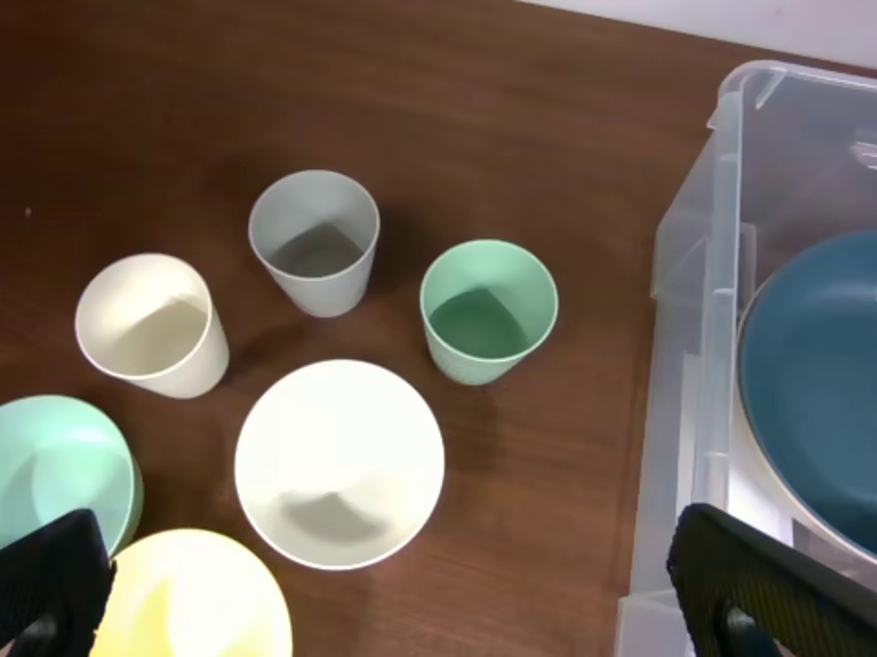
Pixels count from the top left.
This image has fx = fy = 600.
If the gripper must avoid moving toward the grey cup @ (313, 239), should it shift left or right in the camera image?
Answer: right
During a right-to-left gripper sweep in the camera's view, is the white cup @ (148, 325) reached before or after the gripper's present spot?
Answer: after
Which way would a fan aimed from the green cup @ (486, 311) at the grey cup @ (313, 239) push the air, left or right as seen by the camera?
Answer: left
